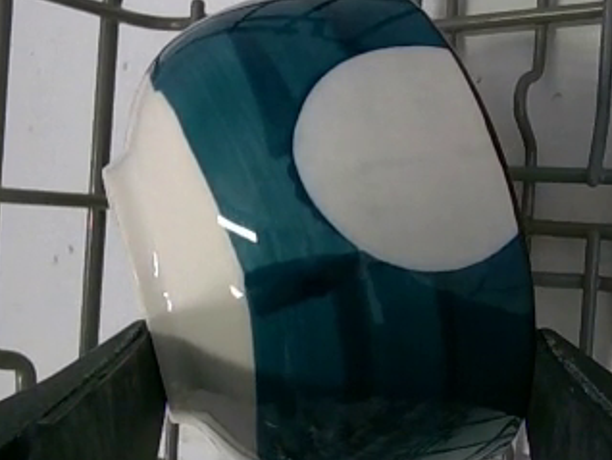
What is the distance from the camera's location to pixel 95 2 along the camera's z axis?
23.7 cm

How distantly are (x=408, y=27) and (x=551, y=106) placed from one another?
8.4 cm

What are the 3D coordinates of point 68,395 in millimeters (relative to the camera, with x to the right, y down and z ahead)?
(-33, 23, 108)

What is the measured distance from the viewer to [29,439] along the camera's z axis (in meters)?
0.092

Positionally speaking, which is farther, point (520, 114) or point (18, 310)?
point (18, 310)

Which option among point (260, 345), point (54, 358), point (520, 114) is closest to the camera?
point (260, 345)

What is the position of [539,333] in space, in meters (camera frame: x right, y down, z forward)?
(0.043, 0.019, 0.134)

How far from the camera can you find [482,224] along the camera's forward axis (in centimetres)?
12.4

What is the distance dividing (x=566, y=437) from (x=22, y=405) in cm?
8.0

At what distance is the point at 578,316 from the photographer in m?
0.192

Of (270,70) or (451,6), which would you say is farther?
(451,6)

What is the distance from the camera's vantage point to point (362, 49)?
12.7 cm

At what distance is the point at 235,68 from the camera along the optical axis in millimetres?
127

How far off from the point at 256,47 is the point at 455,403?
68mm

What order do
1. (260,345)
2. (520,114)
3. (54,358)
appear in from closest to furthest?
(260,345)
(520,114)
(54,358)

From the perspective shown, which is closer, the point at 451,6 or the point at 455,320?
the point at 455,320

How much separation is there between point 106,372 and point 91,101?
244 mm

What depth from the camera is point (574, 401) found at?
108 millimetres

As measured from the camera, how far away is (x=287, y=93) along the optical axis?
0.123 metres

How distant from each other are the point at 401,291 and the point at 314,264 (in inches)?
0.57

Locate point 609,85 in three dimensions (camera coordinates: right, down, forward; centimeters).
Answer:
(7.7, -3.7, 18.6)

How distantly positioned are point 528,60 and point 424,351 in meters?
0.115

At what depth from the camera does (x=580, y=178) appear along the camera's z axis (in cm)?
18.9
